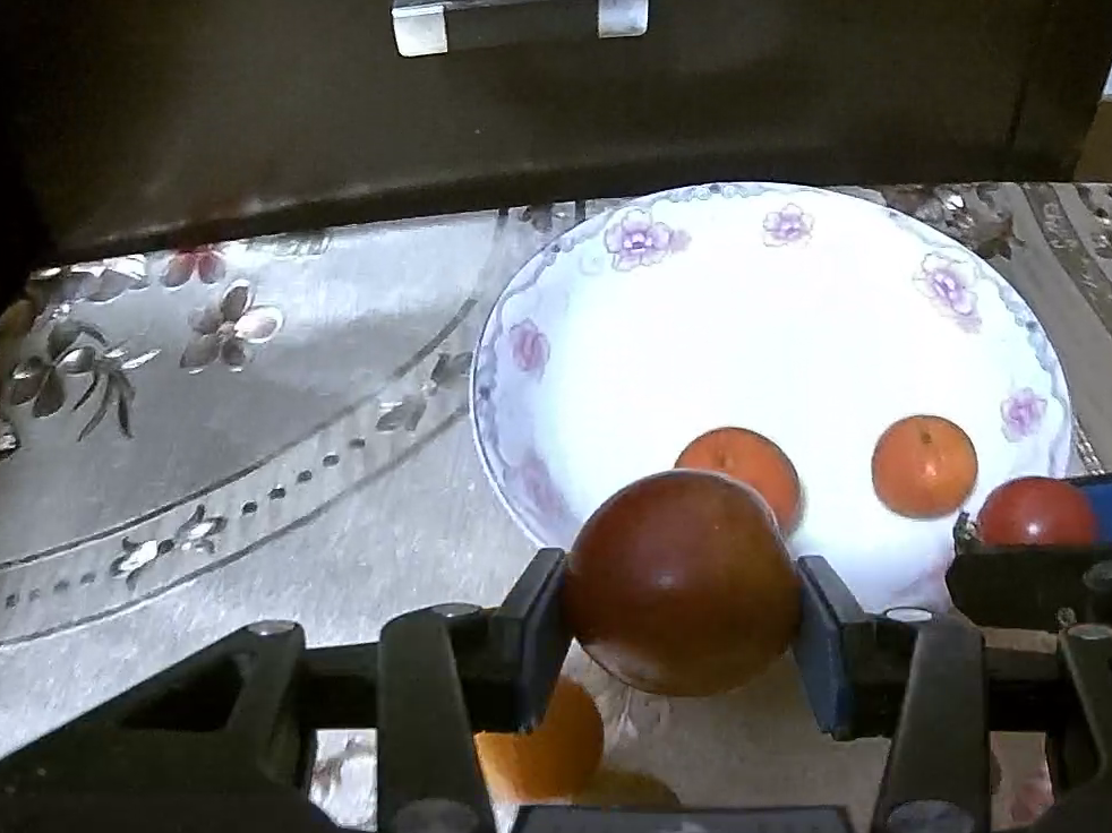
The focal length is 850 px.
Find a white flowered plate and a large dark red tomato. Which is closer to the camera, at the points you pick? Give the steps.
White flowered plate: at (550, 316), depth ~ 27.3 cm
Large dark red tomato: at (681, 584), depth ~ 12.6 cm
Compare the depths: 12.6 < 27.3
Closer to the camera: large dark red tomato
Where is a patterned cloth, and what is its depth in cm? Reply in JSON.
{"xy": [199, 406], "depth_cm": 26.3}
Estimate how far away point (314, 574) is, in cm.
22.5
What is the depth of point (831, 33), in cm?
31.4
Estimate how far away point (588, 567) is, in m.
0.133
